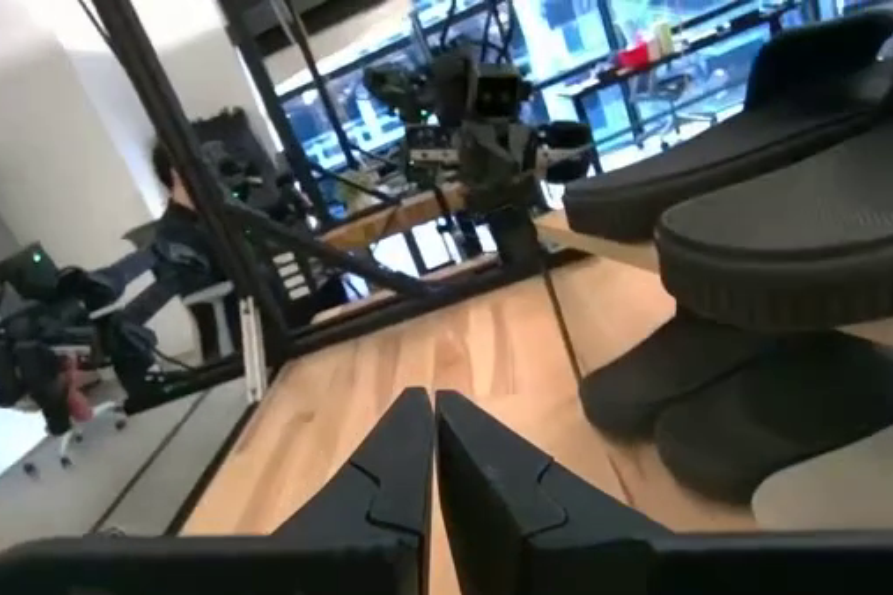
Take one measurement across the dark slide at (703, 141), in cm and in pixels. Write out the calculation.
Actual size ≈ 17.6 cm
Endpoints: (566, 210), (875, 56)
Size in pixels = √((875 - 566)² + (210 - 56)²) = 345 px
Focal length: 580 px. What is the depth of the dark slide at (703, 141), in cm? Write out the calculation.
Distance from the camera = focal length · actual size / size in pixels = 580 · 17.6 / 345 = 29.6 cm
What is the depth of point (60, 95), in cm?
384.4
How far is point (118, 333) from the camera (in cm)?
93.8
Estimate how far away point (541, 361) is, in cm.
52.0
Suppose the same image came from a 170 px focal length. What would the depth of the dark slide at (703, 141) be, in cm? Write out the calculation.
Distance from the camera = focal length · actual size / size in pixels = 170 · 17.6 / 345 = 8.7 cm
